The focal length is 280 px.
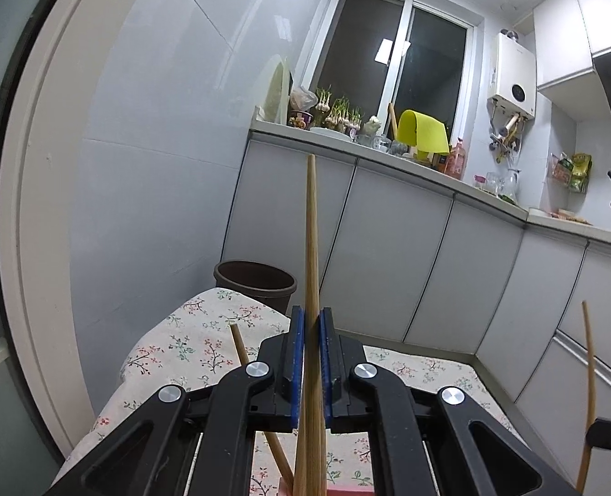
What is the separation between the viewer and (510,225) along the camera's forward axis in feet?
3.115

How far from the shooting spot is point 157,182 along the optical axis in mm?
495

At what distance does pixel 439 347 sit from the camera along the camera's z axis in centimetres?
107.8

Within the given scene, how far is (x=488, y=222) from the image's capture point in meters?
0.955

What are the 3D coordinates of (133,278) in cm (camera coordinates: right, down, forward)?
(-34.9, 6.2, 49.2)

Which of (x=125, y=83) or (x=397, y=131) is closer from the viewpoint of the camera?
(x=125, y=83)

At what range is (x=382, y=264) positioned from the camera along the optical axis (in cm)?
101.6

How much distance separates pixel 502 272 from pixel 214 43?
1292 mm

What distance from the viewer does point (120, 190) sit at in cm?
38.6

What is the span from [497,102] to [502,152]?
0.318 meters

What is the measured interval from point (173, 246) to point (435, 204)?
34.69 inches

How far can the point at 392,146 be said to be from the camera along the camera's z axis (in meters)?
1.492

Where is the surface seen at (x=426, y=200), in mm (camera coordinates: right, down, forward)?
(443, -176, 958)

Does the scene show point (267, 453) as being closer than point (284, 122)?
Yes

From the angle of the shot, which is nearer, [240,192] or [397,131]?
[240,192]

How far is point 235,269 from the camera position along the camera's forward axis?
91.0 centimetres

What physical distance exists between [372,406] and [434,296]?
3.575 ft
